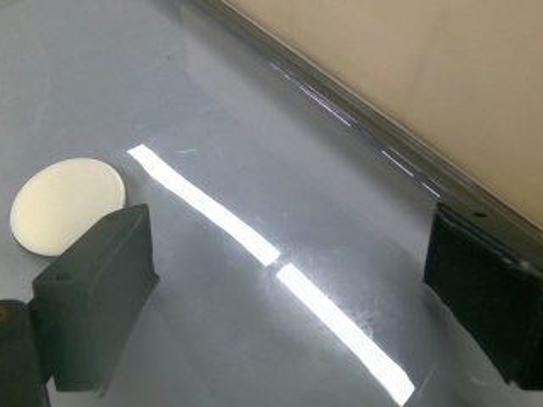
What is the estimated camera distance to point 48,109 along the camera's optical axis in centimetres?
13.9

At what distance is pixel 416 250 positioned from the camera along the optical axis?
11.2cm

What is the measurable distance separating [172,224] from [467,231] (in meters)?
0.081

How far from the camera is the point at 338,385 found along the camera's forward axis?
9.3 centimetres

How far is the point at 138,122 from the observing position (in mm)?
136

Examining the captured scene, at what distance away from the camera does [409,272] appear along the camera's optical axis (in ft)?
0.355

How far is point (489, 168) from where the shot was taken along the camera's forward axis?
0.111 meters

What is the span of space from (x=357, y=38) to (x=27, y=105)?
126mm

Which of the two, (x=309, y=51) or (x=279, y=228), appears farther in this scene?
(x=309, y=51)

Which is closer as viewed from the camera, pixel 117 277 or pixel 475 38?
pixel 117 277

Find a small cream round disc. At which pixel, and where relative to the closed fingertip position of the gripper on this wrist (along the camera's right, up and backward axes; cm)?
(68, 204), offset (-6.9, 0.8, -0.1)

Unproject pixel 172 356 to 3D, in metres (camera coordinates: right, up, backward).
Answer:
(-0.026, -0.040, -0.095)

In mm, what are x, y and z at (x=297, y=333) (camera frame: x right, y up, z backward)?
(7, -35, -99)

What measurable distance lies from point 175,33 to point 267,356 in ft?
0.461

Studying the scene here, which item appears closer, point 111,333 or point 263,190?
point 111,333

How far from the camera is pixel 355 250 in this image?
111 millimetres

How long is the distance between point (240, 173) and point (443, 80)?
6.8 centimetres

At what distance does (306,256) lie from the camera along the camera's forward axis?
11.0cm
